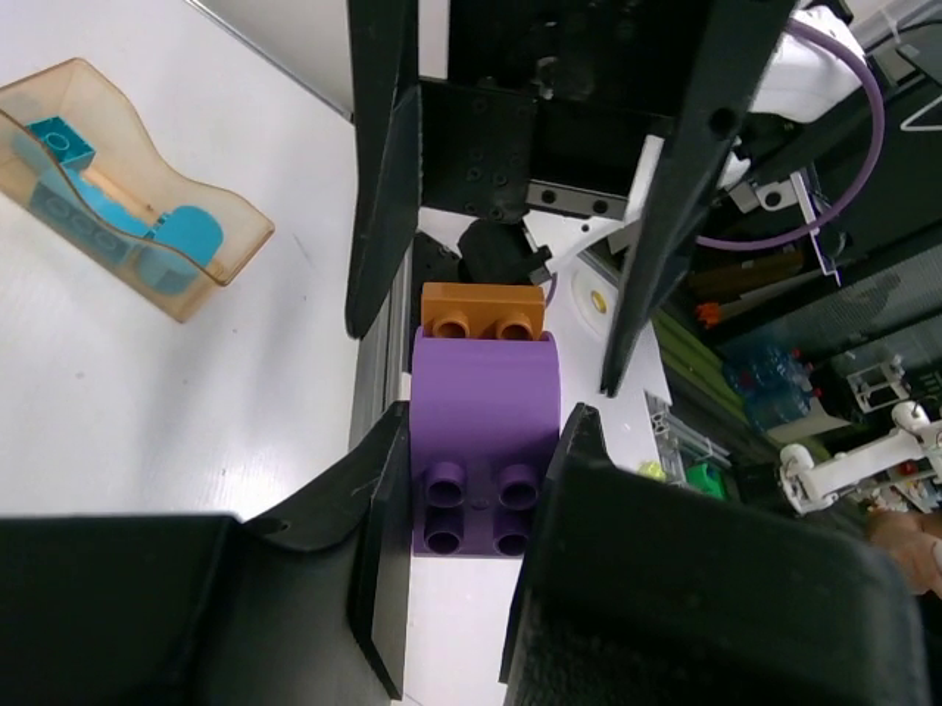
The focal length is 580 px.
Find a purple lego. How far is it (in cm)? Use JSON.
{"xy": [486, 396], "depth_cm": 12.2}
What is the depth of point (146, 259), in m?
0.382
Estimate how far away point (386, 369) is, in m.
0.546
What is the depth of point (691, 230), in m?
0.175
